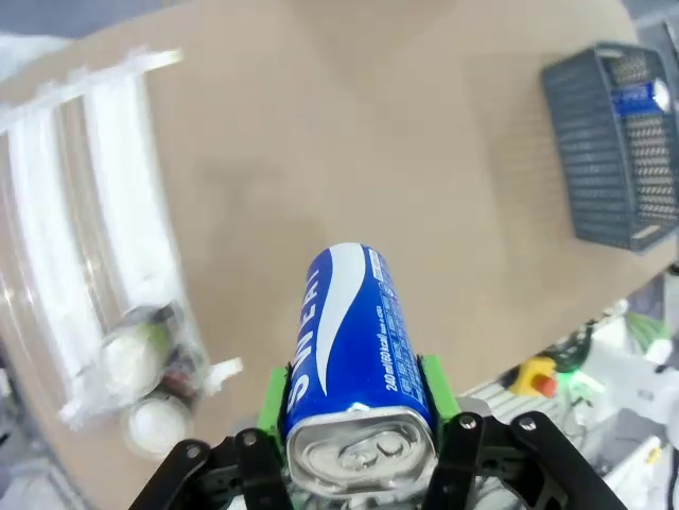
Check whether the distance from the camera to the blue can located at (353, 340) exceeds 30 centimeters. Nope
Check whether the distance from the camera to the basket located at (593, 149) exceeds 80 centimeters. Nope
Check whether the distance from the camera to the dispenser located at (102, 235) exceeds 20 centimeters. Yep
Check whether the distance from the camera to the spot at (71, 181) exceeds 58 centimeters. Nope
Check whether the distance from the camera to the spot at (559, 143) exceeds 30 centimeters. Yep
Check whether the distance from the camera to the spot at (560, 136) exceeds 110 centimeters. Nope
